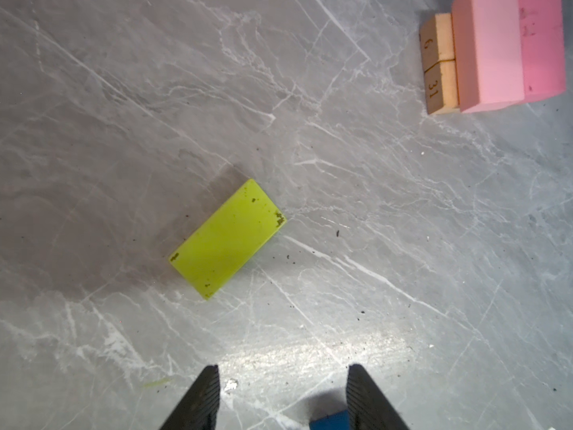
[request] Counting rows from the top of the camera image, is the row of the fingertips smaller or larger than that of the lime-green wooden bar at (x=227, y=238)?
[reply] larger
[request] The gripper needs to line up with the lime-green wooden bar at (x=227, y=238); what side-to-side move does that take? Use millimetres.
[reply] 29 to the left
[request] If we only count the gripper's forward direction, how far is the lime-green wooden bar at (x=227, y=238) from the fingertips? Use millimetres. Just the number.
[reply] 66
